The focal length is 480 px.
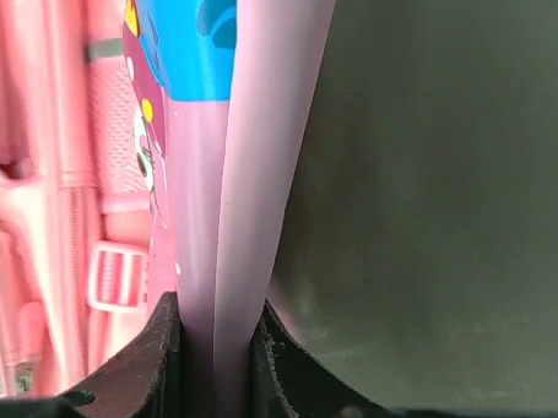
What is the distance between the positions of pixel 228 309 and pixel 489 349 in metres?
0.154

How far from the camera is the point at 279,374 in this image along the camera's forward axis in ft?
0.278

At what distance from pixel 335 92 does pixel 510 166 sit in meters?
0.087

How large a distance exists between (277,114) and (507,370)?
0.573 feet

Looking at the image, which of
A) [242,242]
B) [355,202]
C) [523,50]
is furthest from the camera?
[355,202]

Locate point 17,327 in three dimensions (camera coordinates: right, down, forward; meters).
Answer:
(-0.132, 0.060, 0.228)

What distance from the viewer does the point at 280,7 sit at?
8.3 centimetres

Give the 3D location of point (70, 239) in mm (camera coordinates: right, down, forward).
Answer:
(-98, 14, 218)

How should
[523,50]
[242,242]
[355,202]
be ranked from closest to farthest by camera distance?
1. [242,242]
2. [523,50]
3. [355,202]

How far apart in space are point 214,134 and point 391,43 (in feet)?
0.516

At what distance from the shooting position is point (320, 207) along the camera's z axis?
0.817 feet

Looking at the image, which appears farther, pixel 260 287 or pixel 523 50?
pixel 523 50

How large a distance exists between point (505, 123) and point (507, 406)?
11.8cm

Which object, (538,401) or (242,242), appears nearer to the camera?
(242,242)

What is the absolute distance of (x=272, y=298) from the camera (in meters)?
0.268

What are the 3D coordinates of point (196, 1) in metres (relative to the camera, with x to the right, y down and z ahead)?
(-0.016, -0.039, 0.092)

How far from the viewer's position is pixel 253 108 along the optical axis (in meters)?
0.088

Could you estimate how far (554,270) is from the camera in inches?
7.71

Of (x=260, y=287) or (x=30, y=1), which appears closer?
(x=260, y=287)

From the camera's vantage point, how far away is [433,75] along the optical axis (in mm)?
218

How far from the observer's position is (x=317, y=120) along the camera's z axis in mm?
248

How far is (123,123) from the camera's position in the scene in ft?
0.711

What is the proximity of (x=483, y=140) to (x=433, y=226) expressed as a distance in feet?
0.135
